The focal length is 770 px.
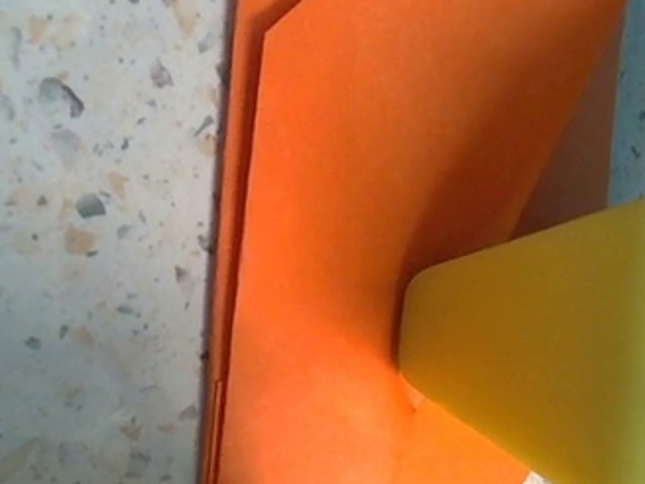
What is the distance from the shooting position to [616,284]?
0.253ft

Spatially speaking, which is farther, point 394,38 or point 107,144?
point 394,38

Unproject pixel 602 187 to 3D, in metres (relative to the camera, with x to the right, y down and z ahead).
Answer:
(0.054, -0.010, 0.153)

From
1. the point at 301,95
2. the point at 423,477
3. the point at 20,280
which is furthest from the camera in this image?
the point at 423,477

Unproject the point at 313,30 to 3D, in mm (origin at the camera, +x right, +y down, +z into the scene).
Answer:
(-1, -24, 90)

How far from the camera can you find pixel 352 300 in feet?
0.324

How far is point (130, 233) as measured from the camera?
7.7 centimetres

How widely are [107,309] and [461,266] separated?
43 millimetres

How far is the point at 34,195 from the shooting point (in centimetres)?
7.0

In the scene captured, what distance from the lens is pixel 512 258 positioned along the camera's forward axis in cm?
8.9

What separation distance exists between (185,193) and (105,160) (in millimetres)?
10

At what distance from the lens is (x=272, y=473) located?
90 mm

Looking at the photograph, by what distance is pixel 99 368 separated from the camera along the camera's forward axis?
7.5 centimetres

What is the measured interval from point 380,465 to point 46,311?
55 millimetres

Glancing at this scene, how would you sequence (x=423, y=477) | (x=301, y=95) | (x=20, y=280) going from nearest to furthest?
(x=20, y=280) → (x=301, y=95) → (x=423, y=477)

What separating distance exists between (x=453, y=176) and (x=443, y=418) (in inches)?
1.41

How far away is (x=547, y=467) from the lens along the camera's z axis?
81 mm

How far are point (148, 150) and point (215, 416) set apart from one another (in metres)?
0.031

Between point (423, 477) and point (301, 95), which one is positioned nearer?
point (301, 95)

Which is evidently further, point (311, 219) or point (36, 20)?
point (311, 219)

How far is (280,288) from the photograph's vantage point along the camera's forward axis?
9.0 centimetres

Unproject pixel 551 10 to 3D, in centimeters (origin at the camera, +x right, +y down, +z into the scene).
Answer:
(3.4, -3.4, 12.2)

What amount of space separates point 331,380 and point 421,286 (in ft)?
0.056
